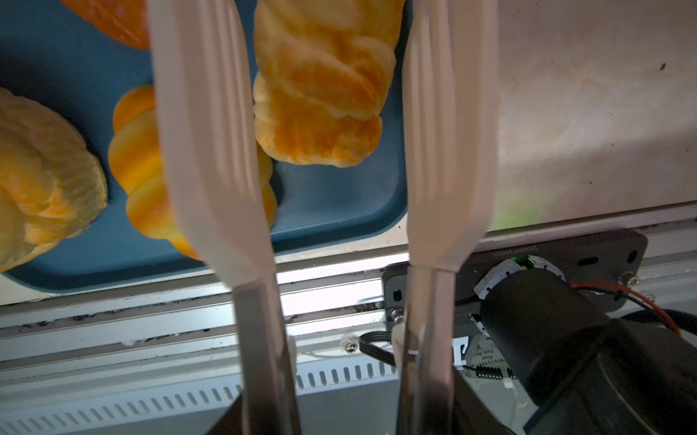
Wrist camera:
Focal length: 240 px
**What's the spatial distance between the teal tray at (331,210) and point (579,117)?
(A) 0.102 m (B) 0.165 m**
B

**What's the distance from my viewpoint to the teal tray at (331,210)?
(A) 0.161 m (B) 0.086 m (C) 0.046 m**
A

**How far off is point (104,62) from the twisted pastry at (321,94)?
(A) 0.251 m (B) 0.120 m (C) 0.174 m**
B

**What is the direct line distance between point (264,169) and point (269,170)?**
0.004 m

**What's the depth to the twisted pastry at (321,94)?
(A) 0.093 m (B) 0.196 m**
A

